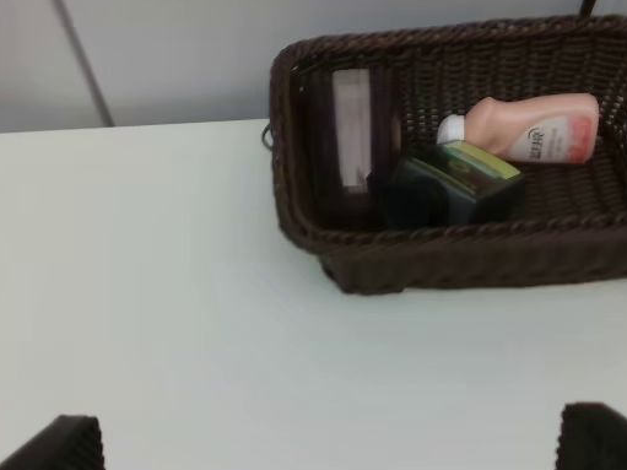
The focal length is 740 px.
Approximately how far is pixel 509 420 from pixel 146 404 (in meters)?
0.243

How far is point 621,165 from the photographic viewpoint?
605 millimetres

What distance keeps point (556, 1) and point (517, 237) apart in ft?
0.826

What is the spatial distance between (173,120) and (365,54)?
207 mm

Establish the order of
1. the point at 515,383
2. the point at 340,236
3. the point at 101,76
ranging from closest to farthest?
the point at 340,236 < the point at 515,383 < the point at 101,76

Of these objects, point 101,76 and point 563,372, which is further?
point 101,76

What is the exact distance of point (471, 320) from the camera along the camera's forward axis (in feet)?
1.759

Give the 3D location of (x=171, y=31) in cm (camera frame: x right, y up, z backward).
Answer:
(-11.8, 16.8, -62.0)

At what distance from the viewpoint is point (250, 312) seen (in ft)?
1.795

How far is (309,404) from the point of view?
505mm

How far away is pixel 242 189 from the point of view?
2.006 feet

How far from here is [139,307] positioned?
552mm

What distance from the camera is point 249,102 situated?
2.245 feet

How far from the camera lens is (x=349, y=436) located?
0.492 meters

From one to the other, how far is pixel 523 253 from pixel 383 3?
239 millimetres

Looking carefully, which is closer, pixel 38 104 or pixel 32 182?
pixel 32 182

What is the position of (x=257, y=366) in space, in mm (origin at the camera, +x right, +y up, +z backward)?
(-40, -92, -522)

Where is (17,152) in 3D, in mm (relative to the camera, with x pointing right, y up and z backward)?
(-253, 70, -642)

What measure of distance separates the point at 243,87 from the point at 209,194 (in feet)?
0.392

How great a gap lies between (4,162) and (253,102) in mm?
221

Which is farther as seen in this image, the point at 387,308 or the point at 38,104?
the point at 38,104

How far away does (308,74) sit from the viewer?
59.1 centimetres

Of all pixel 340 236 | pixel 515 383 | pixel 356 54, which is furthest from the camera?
pixel 356 54
